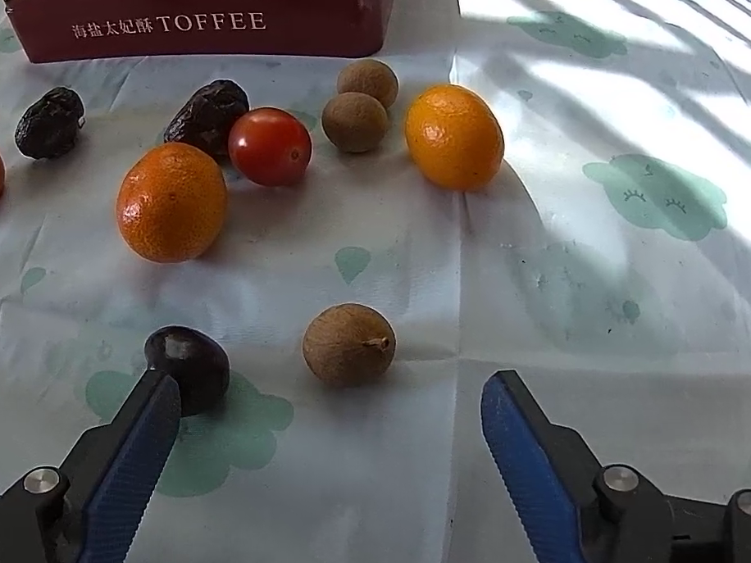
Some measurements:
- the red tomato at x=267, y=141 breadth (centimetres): 3.0
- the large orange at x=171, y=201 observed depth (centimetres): 15.3
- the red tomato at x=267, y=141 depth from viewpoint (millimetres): 176
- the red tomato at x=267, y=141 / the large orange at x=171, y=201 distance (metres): 0.043
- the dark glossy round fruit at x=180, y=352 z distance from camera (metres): 0.136
